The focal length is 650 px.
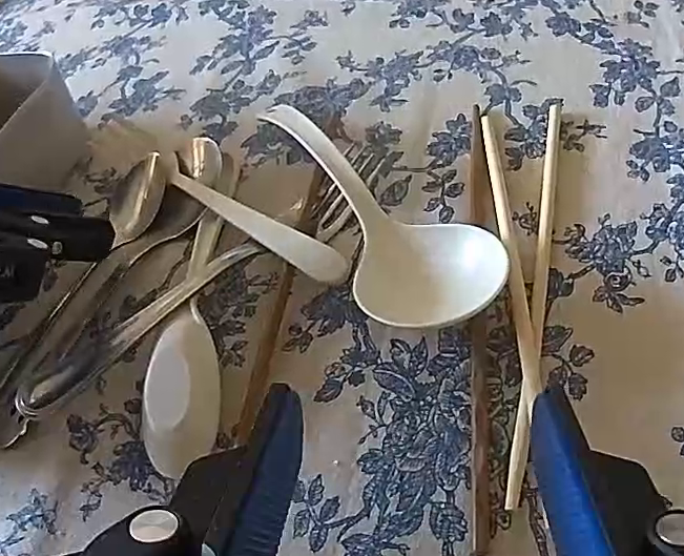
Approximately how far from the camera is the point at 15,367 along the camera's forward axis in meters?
0.255

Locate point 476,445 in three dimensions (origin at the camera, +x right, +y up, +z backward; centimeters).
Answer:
(4.3, -5.5, -20.4)

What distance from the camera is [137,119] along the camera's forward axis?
0.349m

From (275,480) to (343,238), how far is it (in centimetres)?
17.3

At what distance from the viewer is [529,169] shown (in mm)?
276

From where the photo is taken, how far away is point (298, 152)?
1.000ft

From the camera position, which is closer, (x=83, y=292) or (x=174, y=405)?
(x=174, y=405)

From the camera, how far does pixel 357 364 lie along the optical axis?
0.232 m

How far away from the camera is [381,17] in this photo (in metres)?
0.371

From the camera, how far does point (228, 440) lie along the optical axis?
0.724ft

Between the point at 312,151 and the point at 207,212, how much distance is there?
0.054 m

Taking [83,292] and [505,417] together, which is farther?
[83,292]

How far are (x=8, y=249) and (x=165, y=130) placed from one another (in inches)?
6.98

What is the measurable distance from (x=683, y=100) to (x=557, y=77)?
68 mm

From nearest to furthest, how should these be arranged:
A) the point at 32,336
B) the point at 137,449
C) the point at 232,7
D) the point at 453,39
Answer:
the point at 137,449 < the point at 32,336 < the point at 453,39 < the point at 232,7

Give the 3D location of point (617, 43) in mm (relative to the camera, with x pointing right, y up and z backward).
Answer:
(154, 133, -326)

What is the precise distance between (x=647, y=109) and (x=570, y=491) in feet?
0.851

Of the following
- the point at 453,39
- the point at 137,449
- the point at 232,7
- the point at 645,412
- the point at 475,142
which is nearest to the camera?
the point at 645,412

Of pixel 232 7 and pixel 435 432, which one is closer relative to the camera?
pixel 435 432

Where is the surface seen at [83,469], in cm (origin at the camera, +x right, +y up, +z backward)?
(-9.8, -7.1, -22.2)

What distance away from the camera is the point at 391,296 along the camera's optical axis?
9.16 inches

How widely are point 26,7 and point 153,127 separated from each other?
28.7 cm

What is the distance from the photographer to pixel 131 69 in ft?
1.259
